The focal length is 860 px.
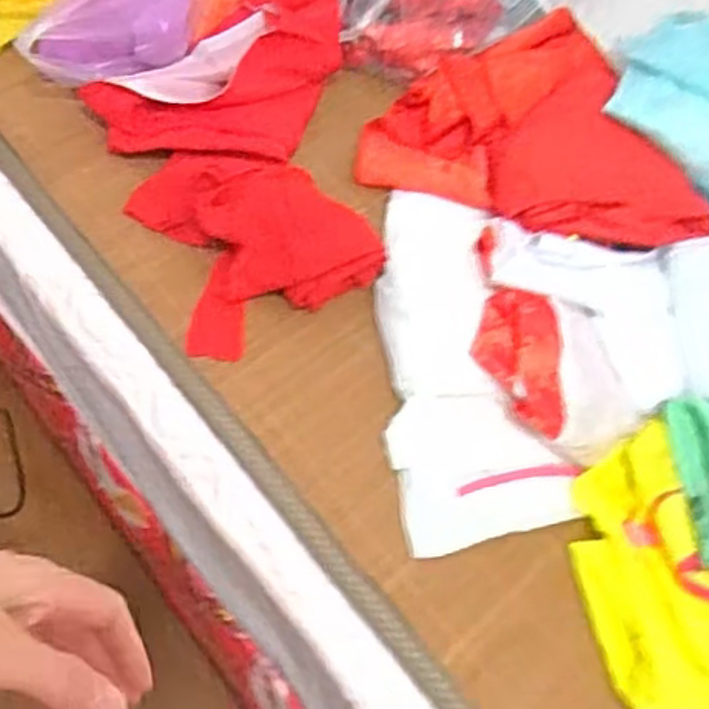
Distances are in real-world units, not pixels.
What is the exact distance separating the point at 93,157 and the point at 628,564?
635 mm

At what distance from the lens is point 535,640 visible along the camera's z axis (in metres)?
0.813

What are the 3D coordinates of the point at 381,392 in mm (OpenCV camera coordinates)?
(18, 31, 869)

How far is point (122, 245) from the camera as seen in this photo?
87.5cm

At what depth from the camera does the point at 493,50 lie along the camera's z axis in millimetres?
1021

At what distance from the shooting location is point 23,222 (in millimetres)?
843

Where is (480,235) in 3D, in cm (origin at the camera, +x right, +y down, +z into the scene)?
(12.1, -12.7, 92.4)

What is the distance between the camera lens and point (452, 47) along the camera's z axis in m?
1.016

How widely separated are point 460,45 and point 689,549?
0.568 m

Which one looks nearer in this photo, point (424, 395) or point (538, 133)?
point (424, 395)

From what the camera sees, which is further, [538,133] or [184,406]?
[538,133]

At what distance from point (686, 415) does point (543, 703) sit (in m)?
0.272

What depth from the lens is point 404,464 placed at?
33.09 inches

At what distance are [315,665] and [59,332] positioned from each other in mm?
377

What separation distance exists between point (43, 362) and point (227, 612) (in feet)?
1.115

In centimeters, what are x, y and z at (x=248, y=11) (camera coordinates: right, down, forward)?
(-12.0, -39.4, 94.4)

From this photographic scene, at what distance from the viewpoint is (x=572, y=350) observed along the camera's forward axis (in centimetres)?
88.4

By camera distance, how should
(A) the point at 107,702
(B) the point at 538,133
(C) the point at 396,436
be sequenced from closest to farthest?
(A) the point at 107,702, (C) the point at 396,436, (B) the point at 538,133

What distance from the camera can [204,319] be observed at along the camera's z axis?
2.789ft

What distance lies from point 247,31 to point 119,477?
1.710 ft

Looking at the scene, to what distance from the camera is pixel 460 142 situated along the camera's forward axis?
3.318 ft

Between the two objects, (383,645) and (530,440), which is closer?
(383,645)

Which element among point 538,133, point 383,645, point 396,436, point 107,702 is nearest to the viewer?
point 107,702
